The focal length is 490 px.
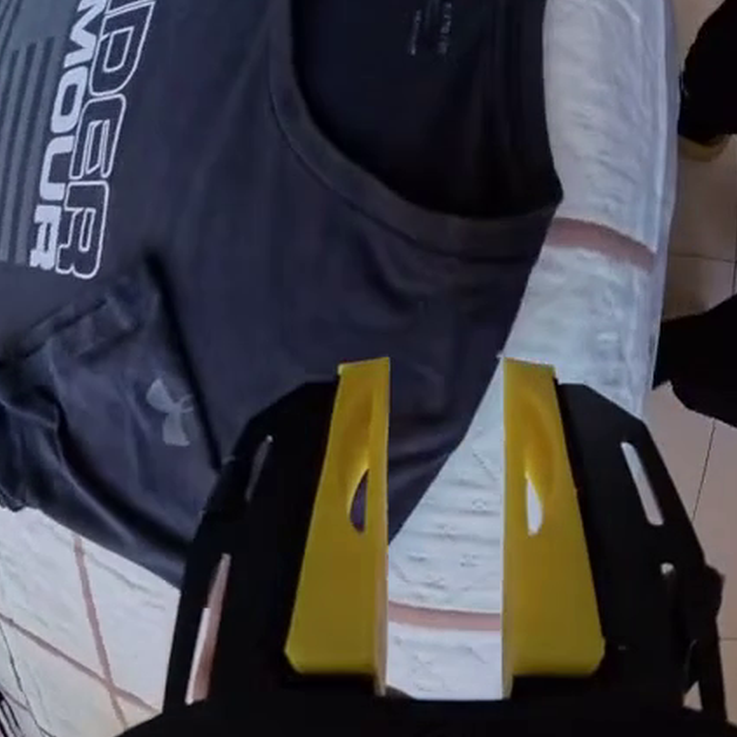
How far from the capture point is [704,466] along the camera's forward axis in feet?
2.069

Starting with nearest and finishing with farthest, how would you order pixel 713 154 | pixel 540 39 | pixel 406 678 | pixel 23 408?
pixel 540 39, pixel 406 678, pixel 23 408, pixel 713 154

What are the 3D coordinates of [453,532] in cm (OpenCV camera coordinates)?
(3.4, 6.6, 18.7)

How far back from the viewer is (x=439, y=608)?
0.193m

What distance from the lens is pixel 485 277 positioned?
0.535ft

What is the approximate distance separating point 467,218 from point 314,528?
0.117 meters

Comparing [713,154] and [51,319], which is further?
[713,154]

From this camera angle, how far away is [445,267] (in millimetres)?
165

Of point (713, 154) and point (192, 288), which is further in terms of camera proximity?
point (713, 154)

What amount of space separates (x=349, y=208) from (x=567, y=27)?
113mm

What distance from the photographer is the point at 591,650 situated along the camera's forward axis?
0.189 ft

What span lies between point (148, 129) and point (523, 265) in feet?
0.604

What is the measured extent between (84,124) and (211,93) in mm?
94

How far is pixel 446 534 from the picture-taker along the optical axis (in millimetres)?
188

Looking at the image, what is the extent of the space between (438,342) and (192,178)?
130 millimetres

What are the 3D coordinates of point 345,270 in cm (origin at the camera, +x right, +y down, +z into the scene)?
(-0.9, -3.6, 18.0)

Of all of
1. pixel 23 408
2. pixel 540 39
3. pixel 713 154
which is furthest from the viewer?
pixel 713 154

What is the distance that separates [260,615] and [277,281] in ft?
0.472

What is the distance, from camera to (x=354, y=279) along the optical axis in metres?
0.179

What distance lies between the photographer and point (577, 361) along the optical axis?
17.2 centimetres

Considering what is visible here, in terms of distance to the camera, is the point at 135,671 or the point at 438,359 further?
the point at 135,671

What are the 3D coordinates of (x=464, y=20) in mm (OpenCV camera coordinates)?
(33, -133, 156)

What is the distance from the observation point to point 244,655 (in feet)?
0.203
